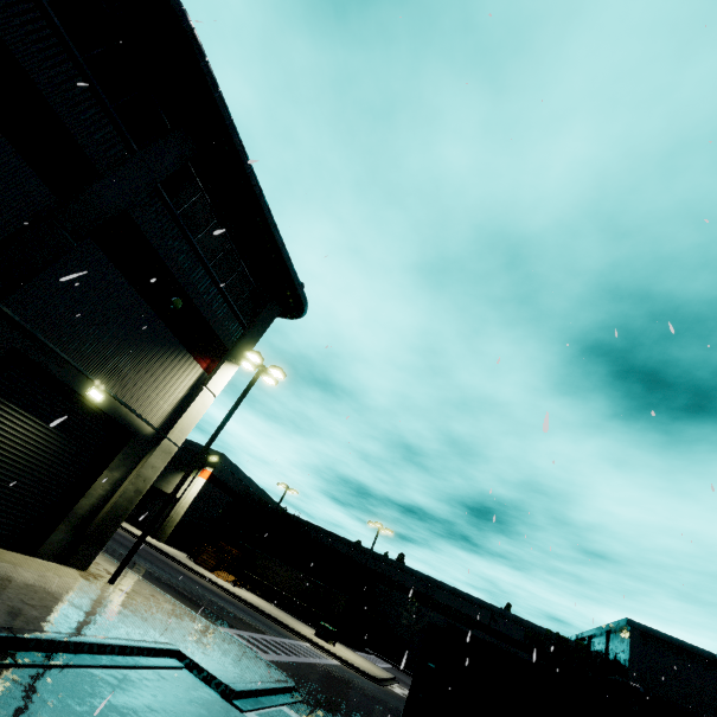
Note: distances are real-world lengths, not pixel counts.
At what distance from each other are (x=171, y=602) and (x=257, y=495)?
1606 inches

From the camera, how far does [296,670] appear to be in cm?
1674

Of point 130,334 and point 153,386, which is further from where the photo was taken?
point 153,386

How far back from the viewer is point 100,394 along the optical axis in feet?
40.4

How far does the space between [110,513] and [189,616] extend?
5.08m

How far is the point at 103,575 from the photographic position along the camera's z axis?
13899 mm

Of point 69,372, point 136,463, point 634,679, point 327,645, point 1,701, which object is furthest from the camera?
point 634,679

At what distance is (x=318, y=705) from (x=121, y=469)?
10.8 m

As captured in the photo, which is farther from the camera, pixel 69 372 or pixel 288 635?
pixel 288 635

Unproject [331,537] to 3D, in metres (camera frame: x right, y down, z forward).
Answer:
(-4.25, 27.81, 58.54)

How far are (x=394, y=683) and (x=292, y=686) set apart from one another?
23.0 metres

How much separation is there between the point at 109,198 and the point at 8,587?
10252 mm

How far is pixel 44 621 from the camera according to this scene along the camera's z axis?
7689 millimetres

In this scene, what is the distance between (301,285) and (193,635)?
1457cm

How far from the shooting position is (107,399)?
41.8 ft

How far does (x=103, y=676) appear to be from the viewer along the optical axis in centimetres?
746

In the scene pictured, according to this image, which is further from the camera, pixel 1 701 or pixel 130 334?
pixel 130 334

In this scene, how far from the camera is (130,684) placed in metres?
7.71

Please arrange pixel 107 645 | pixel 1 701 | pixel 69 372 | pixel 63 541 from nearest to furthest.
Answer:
pixel 1 701
pixel 107 645
pixel 69 372
pixel 63 541

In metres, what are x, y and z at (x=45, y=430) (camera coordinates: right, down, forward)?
(-9.51, 2.21, 11.60)

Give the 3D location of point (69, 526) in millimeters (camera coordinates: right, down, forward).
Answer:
(-9478, 5531, 12470)

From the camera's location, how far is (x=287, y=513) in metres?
62.4

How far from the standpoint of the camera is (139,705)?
707cm
